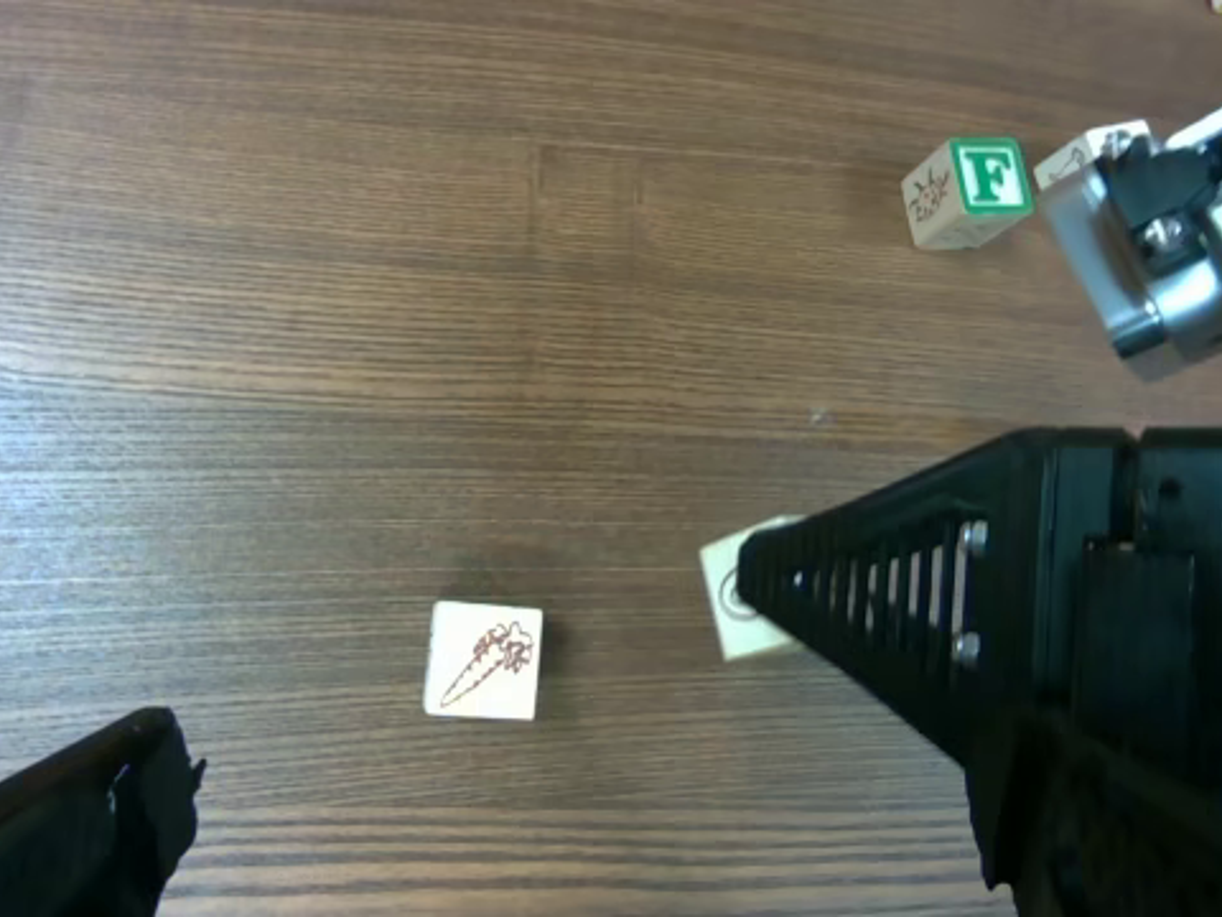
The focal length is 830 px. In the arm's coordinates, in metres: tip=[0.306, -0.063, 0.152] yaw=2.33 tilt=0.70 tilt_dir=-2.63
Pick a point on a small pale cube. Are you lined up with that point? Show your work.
Small pale cube: at (482, 635)
Spot straight below the gripper: (490, 687)
Error right in the image ≈ -0.002 m
Error up in the image ≈ 0.013 m
Image right, in the arm's axes = (cos(yaw), sin(yaw)) = (cos(2.33), sin(2.33)) = (-0.688, 0.725)
Image up, in the arm's axes = (-sin(yaw), cos(yaw)) = (-0.725, -0.688)
Move = error right × image right + error up × image up = -0.002 × (-0.688, 0.725) + 0.013 × (-0.725, -0.688) = (-0.008, -0.010) m
New position = tip + move = (0.306, -0.063) + (-0.008, -0.010) = (0.298, -0.073) m
Distance to move = √((-0.008)² + (-0.010)²) = 0.013 m
Lined up (within 0.02 m)? 0.013 < 0.02, so yes
